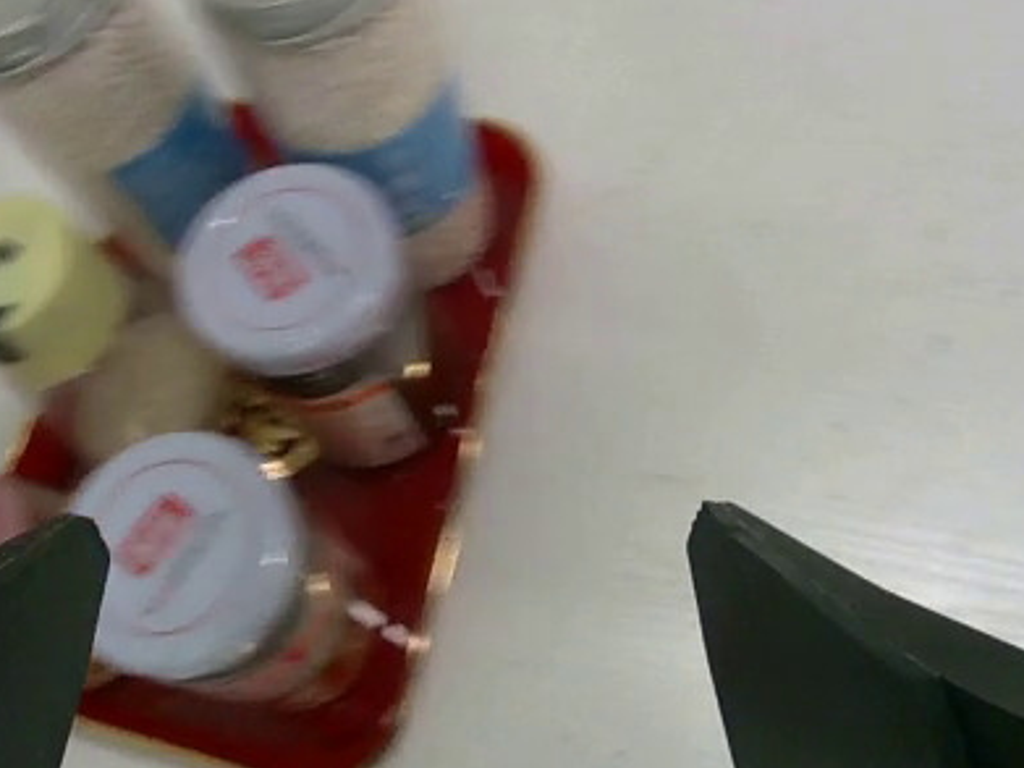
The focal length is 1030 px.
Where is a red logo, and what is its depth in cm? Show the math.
Location: (166, 522)
Edges: (124, 567), (187, 504)
Size in pixels = sqrt((187 - 124)^2 + (567 - 504)^2) = 89 px
Physical size: about 2.1 cm
Distance from the camera = focal length * physical size / size in pixels = 1030 * 2.1 / 89 = 24.3 cm
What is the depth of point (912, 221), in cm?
34.9
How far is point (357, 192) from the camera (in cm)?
28.5
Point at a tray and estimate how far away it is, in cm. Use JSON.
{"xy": [399, 515], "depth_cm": 34.7}
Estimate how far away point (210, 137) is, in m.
0.333
